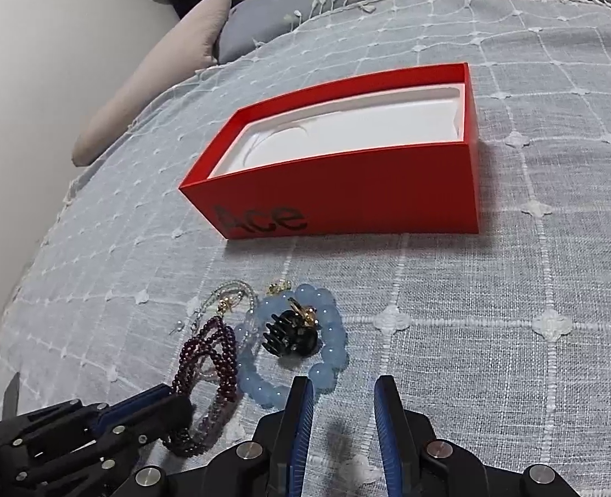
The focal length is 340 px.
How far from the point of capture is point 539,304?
11.9cm

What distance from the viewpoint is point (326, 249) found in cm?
20.1

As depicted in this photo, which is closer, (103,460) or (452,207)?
(103,460)

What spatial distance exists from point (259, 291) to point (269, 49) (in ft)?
2.06

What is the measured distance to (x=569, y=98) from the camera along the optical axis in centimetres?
18.9

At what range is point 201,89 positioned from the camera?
0.67m

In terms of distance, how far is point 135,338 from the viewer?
23.9cm

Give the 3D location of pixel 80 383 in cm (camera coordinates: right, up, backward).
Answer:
(-21.6, -11.4, -25.0)

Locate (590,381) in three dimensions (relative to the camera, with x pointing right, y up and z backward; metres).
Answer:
(0.109, -0.047, -0.089)

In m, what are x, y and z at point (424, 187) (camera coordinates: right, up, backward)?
(0.054, 0.029, -0.148)

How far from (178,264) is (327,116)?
16.5cm

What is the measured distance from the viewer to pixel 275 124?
24.6 cm

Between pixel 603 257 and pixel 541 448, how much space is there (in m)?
0.10

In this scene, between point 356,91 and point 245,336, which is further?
point 356,91

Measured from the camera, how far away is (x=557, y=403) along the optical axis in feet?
0.30

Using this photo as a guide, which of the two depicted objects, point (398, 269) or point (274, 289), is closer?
point (398, 269)

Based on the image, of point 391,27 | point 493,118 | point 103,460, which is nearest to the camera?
point 103,460

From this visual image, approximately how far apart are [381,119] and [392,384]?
0.495ft

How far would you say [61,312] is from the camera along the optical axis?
0.37 m

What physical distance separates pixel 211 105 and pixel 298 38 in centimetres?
24.0

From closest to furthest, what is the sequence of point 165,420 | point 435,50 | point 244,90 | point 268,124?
point 165,420 < point 268,124 < point 435,50 < point 244,90

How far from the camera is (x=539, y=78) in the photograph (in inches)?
8.67

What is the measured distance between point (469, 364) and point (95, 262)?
0.44 m
